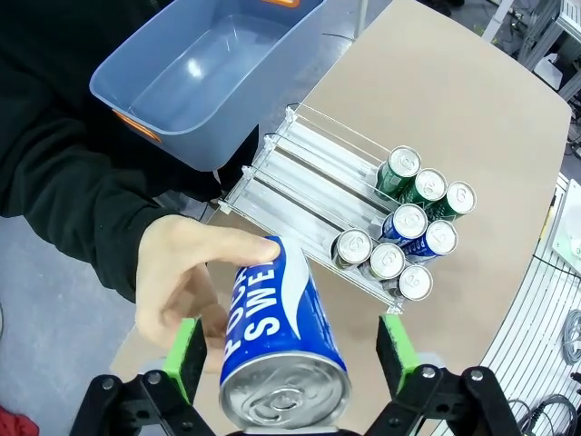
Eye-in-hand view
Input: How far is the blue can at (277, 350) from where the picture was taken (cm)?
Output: Around 11 centimetres.
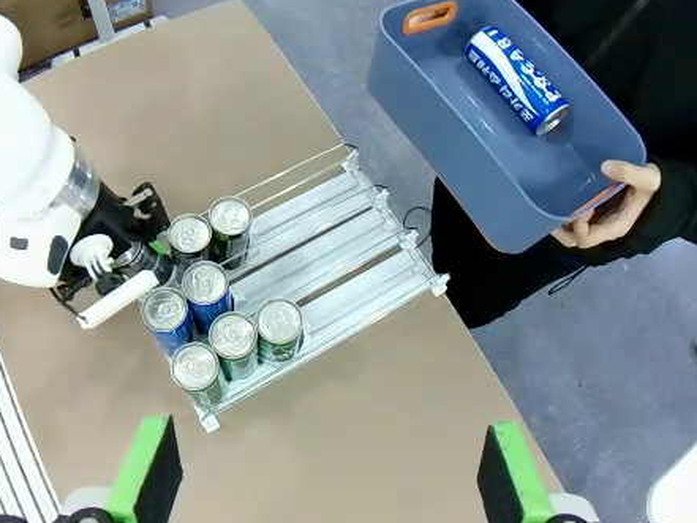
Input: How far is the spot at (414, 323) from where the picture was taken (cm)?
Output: Around 77 centimetres.
